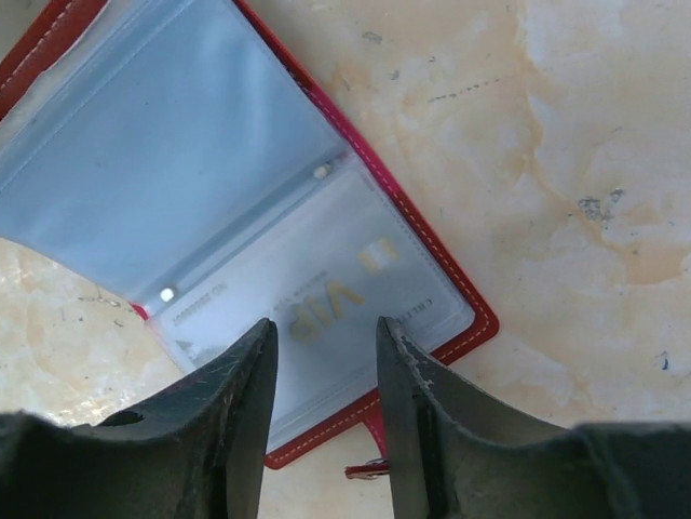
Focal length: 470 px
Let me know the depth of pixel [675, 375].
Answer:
approximately 0.154 m
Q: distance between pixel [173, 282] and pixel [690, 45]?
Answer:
approximately 0.173 m
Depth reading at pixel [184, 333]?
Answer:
approximately 0.161 m
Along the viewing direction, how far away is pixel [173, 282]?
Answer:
approximately 0.158 m
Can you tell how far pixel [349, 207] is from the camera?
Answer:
approximately 0.145 m
